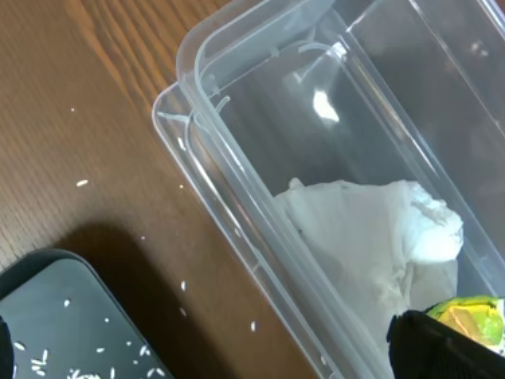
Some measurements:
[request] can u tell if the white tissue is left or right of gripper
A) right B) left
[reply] A) right
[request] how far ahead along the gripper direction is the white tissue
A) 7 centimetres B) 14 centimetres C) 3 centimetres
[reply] B) 14 centimetres
